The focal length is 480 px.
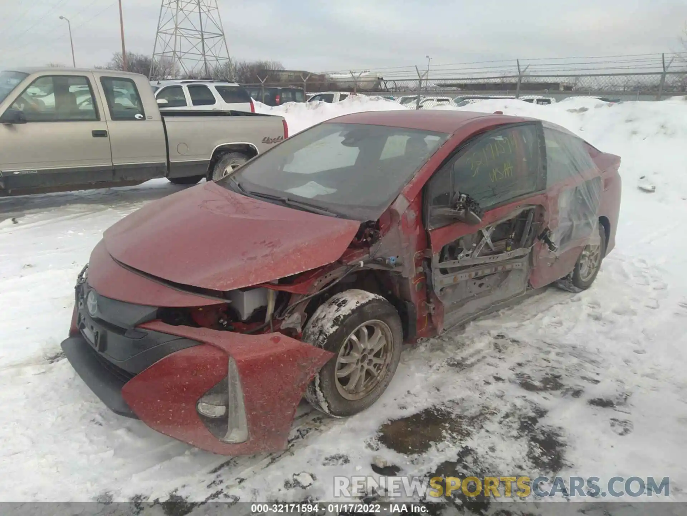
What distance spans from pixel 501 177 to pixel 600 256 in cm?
213

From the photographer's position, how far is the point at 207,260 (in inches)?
99.2

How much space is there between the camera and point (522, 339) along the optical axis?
394cm

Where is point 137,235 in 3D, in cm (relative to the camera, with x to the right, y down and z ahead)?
(-125, -14, 295)

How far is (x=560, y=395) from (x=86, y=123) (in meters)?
6.48

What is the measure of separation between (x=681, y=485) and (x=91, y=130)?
713 cm

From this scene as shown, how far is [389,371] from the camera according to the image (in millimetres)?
3059

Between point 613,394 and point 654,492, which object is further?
point 613,394

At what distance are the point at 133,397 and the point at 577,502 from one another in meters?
2.21

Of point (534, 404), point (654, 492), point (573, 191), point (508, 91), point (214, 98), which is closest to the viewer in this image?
point (654, 492)

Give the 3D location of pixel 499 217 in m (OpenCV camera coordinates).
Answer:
(1.13, -0.29, 3.49)

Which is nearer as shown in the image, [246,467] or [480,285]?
[246,467]

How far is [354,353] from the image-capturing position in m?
2.82

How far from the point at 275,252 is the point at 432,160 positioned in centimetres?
130

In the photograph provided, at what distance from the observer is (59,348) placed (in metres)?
3.41

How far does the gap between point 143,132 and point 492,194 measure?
542 centimetres

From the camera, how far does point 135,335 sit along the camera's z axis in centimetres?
238

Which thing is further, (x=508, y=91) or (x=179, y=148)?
(x=508, y=91)

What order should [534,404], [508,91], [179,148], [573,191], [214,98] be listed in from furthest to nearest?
[508,91], [214,98], [179,148], [573,191], [534,404]

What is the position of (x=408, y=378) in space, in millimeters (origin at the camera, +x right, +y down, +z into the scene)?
(444, 827, 3307)

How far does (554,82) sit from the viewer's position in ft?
52.6

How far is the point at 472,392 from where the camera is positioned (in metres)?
3.19

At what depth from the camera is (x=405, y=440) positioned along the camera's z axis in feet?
8.96
